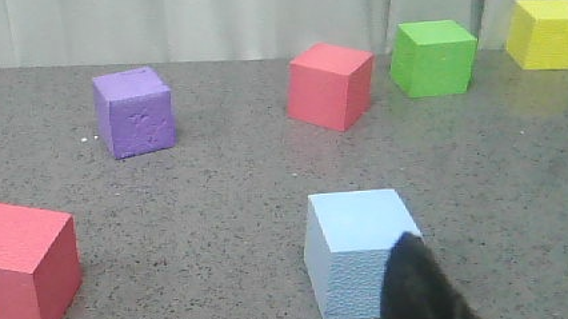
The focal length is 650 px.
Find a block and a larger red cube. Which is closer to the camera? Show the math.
Block: pixel (20, 252), depth ≈ 39.6 cm
Larger red cube: pixel (328, 76), depth ≈ 60.6 cm
Comparison: 39.6 < 60.6
Answer: block
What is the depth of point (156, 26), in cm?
76.3
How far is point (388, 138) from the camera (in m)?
0.61
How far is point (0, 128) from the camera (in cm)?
65.8
